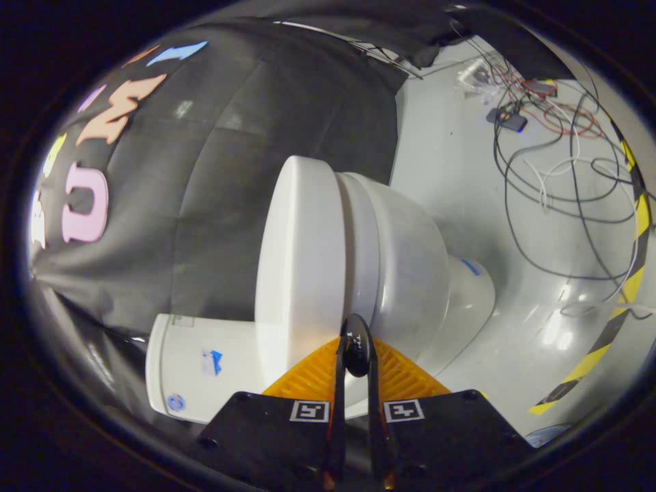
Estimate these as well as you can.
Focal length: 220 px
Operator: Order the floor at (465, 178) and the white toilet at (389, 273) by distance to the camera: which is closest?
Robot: The white toilet is nearer the lens.
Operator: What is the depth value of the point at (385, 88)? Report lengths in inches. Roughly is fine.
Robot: Roughly 29 inches from the viewpoint.
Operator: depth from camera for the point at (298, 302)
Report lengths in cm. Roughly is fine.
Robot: Roughly 14 centimetres.
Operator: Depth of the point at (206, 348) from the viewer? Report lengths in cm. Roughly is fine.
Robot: 39 centimetres or so.
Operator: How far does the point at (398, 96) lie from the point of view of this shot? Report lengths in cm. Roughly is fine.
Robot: 95 centimetres from the camera.
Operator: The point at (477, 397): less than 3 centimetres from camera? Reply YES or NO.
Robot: NO
